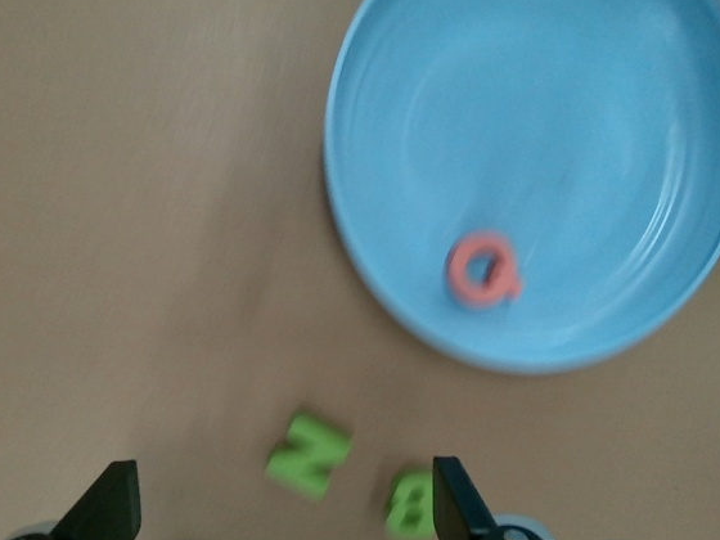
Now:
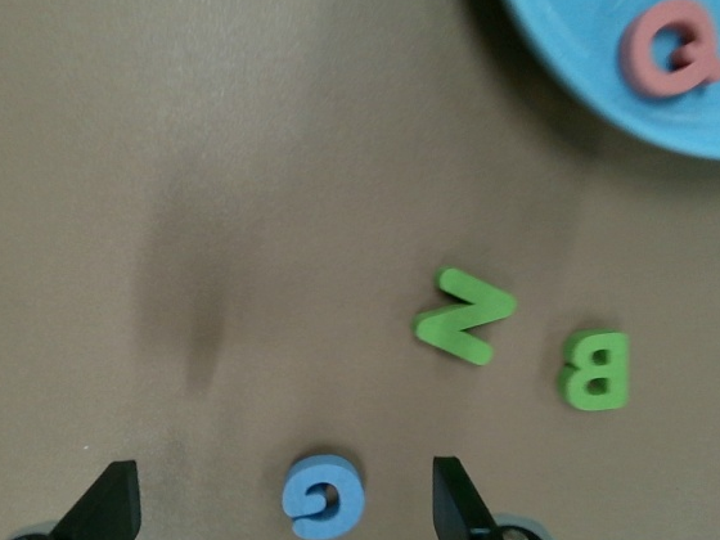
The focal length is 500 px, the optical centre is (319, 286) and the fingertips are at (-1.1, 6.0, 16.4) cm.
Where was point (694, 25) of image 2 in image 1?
[499, 250]
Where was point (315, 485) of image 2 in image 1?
out of view
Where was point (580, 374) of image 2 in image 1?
[399, 507]
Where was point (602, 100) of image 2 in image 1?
[419, 315]
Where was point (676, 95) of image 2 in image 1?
[488, 307]
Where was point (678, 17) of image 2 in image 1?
[485, 247]
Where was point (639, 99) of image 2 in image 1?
[459, 306]
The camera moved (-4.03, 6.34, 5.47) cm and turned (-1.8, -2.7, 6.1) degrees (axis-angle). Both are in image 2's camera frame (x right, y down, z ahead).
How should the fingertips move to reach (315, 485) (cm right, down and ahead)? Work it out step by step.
Same point in image 1: out of view, so can't triangulate
Depth by eye ≈ 19.4 cm
Right of the camera = (x - centre x) * depth / focal length = (315 - 319) * 19.4 / 500 = -0.2 cm
Down from the camera = (y - centre y) * depth / focal length = (485 - 286) * 19.4 / 500 = 7.7 cm
Offset = (right, down, depth) - fingertips = (-0.2, 7.7, 19.4) - (-1.1, 6.0, 16.4) = (0.9, 1.7, 3.0) cm
Between the fingers? no
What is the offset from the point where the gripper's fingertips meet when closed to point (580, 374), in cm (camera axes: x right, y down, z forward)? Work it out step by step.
Same point in image 1: (399, 507)
Lens distortion: small
With the camera's turn undone = (399, 507) rotated by (1.8, 2.7, -6.1) degrees = (444, 480)
Shift in x = 444 - 580 = -136 px
Pixels from centre = 444 - 319 = 125 px
Depth = (focal length * move right - pixels from centre * move ahead) / shift = (500 * (-4.03) - 125 * 5.47) / (-136) = (-2015 - 683.75) / (-136) = -2698.75 / (-136) = 19.8 cm
Right of the camera = (x - centre x) * depth / focal length = (580 - 319) * 19.8 / 500 = 10.3 cm
Down from the camera = (y - centre y) * depth / focal length = (374 - 286) * 19.8 / 500 = 3.5 cm
Offset = (right, down, depth) - fingertips = (10.3, 3.5, 19.8) - (-1.1, 6.0, 16.4) = (11.4, -2.5, 3.4) cm
Between the fingers? no
